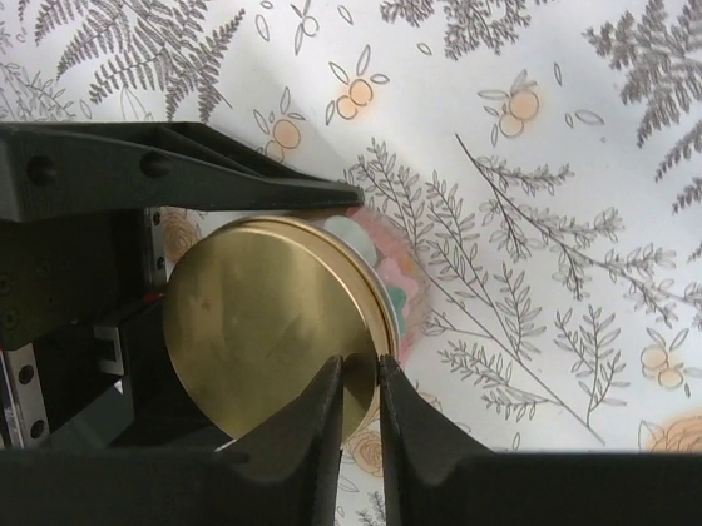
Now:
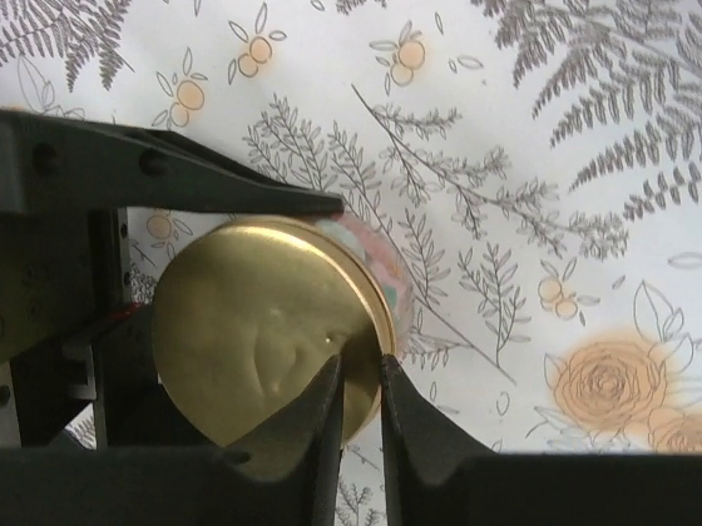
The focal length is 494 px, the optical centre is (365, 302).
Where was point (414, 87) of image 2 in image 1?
[523, 140]
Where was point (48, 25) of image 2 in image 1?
[150, 59]
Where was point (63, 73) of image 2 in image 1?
[163, 106]
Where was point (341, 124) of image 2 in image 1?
[441, 173]
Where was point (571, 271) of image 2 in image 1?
[680, 341]
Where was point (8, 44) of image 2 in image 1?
[112, 76]
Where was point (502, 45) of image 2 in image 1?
[628, 101]
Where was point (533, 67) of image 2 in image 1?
[662, 126]
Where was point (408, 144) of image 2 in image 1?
[511, 198]
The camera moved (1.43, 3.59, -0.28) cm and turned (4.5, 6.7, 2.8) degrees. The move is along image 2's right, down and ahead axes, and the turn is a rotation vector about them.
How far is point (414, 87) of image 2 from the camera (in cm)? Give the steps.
In image 1: (523, 140)
Lens distortion: small
Without the rotation = (523, 140) rotated by (-4.5, -6.7, -2.8) degrees = (452, 180)
Shift in y = 180 − 87 = 93 px
Pixels from centre = 180 − 302 = -122 px
Depth = (focal length × move down − pixels from centre × move ahead) ÷ shift = (494 × 3.59 − (-122) × (-0.28)) ÷ 93 = (1773.46 − 34.16) ÷ 93 = 1739.3 ÷ 93 = 18.7 cm
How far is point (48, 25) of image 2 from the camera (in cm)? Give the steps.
In image 1: (150, 59)
Lens distortion: small
Without the rotation = (150, 59) rotated by (-4.5, -6.7, -2.8) degrees = (75, 105)
Shift in y = 105 − 25 = 80 px
Pixels from centre = 105 − 302 = -197 px
Depth = (focal length × move down − pixels from centre × move ahead) ÷ shift = (494 × 3.59 − (-197) × (-0.28)) ÷ 80 = (1773.46 − 55.16) ÷ 80 = 1718.3 ÷ 80 = 21.5 cm
